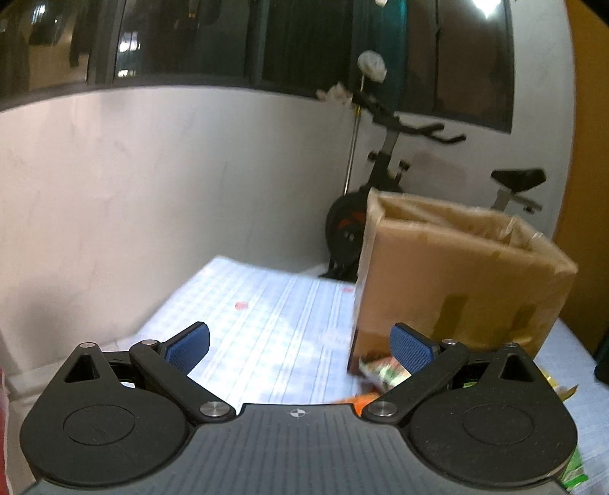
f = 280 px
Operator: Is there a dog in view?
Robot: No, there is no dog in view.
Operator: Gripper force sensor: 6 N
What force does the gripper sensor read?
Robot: The gripper force sensor reads 6 N.
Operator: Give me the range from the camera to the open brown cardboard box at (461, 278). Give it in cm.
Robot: 28.6
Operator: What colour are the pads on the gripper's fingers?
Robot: Blue
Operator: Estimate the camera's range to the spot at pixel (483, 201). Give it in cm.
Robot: 112.2
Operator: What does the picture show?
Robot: A gripper with blue pads reaches toward a checked surface with a cardboard box and some packets on it, with an exercise bike behind.
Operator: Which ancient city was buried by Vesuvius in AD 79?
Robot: Pompeii was buried by the eruption of Vesuvius in AD 79.
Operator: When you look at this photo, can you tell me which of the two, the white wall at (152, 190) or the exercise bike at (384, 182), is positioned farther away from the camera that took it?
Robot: exercise bike
